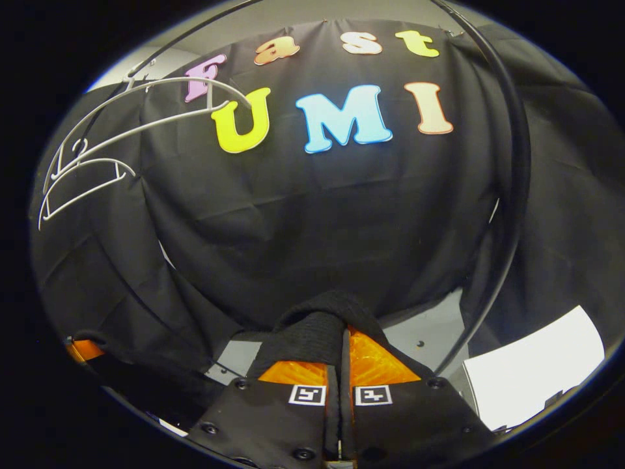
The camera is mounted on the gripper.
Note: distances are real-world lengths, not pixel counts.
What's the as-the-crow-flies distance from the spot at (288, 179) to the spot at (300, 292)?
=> Close to 622mm.
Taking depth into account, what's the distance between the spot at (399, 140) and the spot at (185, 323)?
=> They're about 1604mm apart.
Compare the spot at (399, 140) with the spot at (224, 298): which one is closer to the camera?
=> The spot at (399, 140) is closest.
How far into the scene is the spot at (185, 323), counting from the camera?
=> 1025mm.
